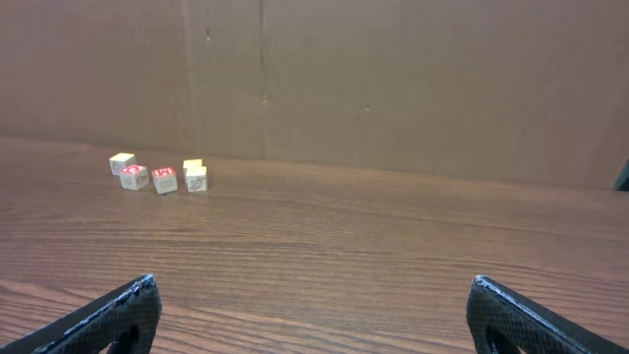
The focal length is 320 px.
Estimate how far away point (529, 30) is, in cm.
48.7
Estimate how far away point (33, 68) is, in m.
0.641
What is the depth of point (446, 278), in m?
0.362
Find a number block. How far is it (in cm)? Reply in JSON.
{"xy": [134, 173], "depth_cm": 50.2}
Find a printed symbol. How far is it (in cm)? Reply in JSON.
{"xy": [195, 185], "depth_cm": 51.2}
